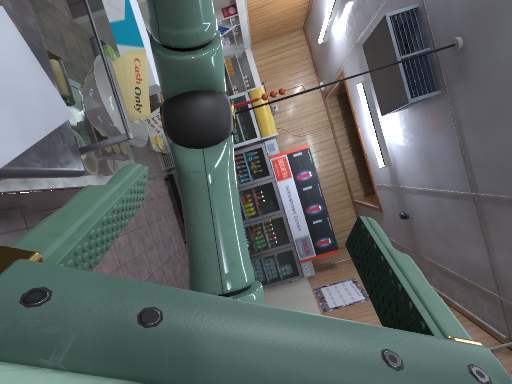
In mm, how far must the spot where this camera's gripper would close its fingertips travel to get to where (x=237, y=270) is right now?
222

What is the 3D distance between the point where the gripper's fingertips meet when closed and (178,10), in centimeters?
21.8

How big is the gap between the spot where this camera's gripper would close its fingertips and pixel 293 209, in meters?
4.394

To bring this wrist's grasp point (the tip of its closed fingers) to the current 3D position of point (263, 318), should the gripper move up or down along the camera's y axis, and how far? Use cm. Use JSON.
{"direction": "down", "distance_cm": 1.9}

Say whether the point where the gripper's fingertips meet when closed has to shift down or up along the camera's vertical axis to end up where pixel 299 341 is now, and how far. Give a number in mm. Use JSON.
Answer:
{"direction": "down", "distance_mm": 22}

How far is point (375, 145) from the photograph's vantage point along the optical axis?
10.975ft

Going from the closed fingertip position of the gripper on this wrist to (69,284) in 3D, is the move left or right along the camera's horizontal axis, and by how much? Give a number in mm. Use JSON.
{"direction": "left", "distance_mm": 35}

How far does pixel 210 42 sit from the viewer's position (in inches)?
12.12

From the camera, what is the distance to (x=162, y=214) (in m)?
4.192

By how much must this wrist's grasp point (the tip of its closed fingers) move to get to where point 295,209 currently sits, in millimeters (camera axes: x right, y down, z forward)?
(619, 265, 4345)

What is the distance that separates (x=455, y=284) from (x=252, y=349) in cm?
339.9

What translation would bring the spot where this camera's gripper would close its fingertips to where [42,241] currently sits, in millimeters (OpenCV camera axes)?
(-59, 6, -71)

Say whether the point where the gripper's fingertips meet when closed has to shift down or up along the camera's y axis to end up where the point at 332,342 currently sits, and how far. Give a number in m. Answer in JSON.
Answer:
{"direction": "down", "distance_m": 0.023}

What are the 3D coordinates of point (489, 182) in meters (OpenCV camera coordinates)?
(1.573, -0.064, 1.937)

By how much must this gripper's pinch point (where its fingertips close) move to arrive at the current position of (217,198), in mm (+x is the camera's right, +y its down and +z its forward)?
(-45, -1, 194)

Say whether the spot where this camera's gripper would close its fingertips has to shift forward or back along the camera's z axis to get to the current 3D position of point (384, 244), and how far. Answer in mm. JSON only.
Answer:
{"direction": "back", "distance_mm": 21}

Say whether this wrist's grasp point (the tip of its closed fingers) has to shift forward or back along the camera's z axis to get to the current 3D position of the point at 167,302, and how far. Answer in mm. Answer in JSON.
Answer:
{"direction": "back", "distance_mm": 94}

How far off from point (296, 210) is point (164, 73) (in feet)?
14.021

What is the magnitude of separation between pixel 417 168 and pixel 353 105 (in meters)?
1.558

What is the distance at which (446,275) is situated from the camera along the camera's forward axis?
112.44 inches
